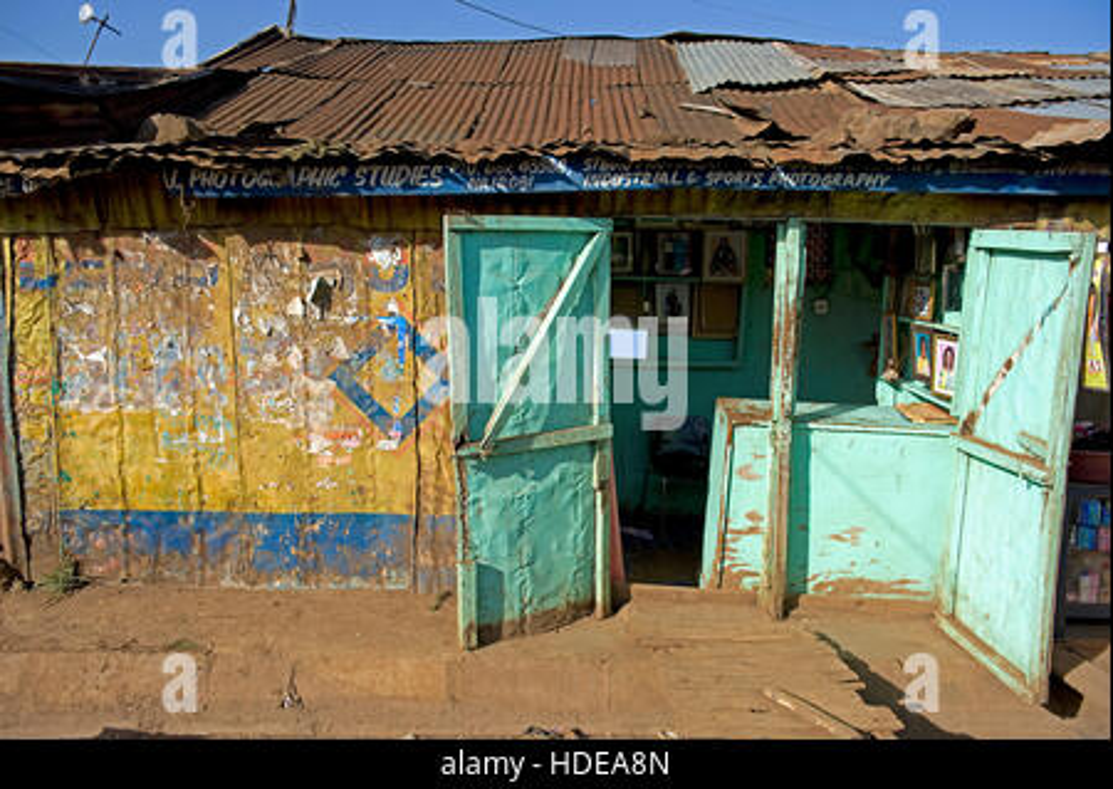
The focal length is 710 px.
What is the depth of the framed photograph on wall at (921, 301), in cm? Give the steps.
Endpoints: (919, 277), (919, 319)
Actual size ≈ 33.6 cm
Size in the image = 319 - 277 = 42 px
Depth = focal length × actual size / size in the image = 710 × 33.6 / 42 = 568.0 cm
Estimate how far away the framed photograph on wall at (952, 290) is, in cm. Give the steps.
Endpoints: (953, 263), (952, 312)
Actual size ≈ 35.2 cm
Size in the image = √((953 - 952)² + (312 - 263)²) = 49 px
Depth = focal length × actual size / size in the image = 710 × 35.2 / 49 = 510.0 cm
